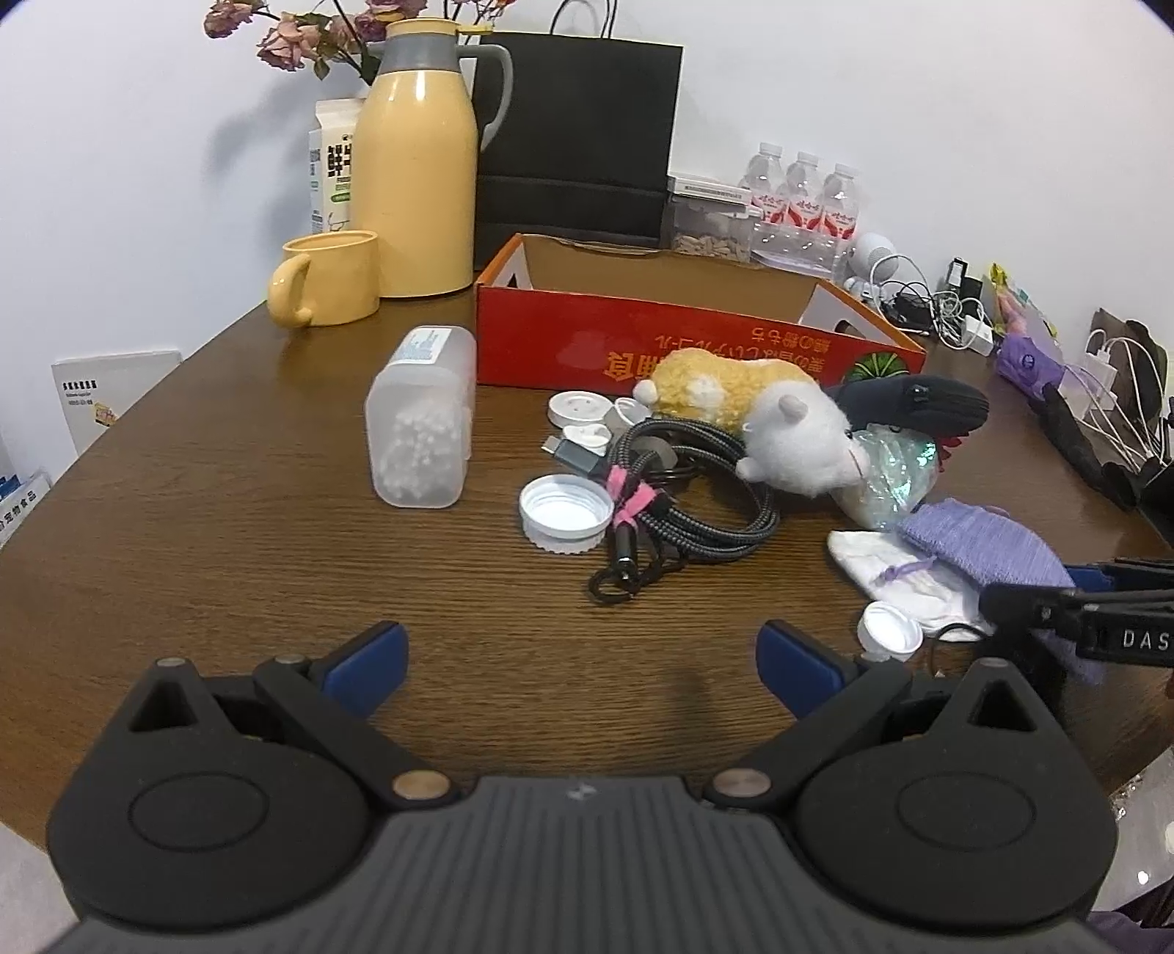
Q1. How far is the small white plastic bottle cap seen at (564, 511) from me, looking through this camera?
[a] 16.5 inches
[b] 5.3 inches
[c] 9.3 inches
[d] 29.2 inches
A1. [c]

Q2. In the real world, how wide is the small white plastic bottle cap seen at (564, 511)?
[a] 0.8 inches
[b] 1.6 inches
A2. [b]

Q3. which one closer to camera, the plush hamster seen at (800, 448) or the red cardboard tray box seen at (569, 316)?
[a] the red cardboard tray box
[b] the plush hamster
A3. [b]

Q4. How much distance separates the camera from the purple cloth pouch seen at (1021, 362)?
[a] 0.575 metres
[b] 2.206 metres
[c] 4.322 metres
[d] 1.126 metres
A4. [a]

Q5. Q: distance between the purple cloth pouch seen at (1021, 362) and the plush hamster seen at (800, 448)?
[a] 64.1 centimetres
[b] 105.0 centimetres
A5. [a]

